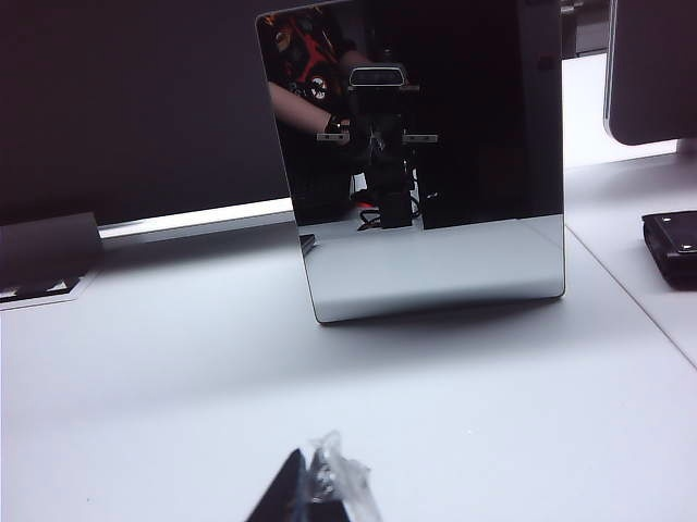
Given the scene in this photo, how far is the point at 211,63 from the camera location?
0.554 m

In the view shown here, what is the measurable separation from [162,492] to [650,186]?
546 mm

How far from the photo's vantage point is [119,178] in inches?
24.36

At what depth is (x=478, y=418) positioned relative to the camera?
0.969ft

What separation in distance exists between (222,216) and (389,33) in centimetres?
39.4

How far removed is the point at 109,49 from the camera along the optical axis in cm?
55.1

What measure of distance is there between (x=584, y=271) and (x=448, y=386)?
0.177 metres

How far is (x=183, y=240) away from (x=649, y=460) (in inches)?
20.94

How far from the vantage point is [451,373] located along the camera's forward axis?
0.333m

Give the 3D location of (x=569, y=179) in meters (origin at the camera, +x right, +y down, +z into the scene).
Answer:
(0.256, -0.095, 0.595)

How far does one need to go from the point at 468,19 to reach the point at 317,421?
272 millimetres

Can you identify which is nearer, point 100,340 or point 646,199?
point 100,340

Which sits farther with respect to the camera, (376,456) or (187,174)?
(187,174)

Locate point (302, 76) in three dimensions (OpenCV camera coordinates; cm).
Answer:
(-3.5, -12.3, 33.3)

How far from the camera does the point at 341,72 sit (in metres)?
0.330

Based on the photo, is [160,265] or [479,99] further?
[160,265]

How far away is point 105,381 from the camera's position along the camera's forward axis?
0.387 m

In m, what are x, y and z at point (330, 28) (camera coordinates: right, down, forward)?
(-0.016, -0.149, 0.321)

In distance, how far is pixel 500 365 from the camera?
0.331 metres

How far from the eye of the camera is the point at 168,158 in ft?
1.983

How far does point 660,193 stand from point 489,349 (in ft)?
1.040

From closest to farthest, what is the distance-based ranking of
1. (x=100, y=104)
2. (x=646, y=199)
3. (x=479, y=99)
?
(x=479, y=99)
(x=646, y=199)
(x=100, y=104)

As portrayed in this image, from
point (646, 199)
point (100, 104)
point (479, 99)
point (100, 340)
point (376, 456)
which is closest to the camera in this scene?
point (376, 456)
